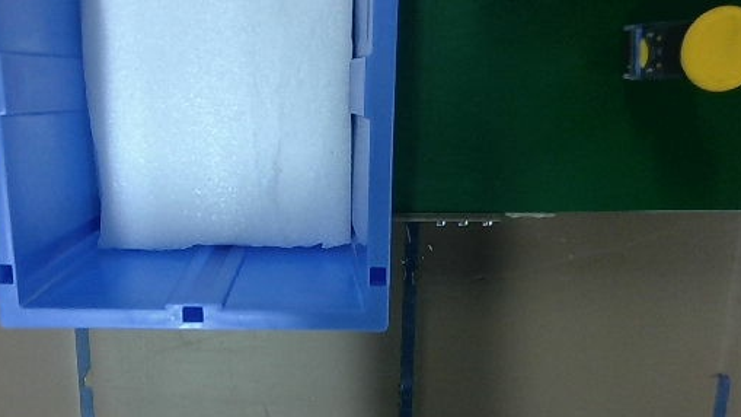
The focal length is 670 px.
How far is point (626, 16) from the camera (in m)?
0.383
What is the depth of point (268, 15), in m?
0.417
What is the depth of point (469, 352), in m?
0.500
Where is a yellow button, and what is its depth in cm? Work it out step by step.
Pixel: (725, 43)
Opposite edges: (723, 6), (723, 91)
Size in pixels = 91 - 6 = 85 px
Real size ≈ 3.9 cm
Distance = focal length · real size / size in pixels = 670 · 3.9 / 85 = 30.7 cm
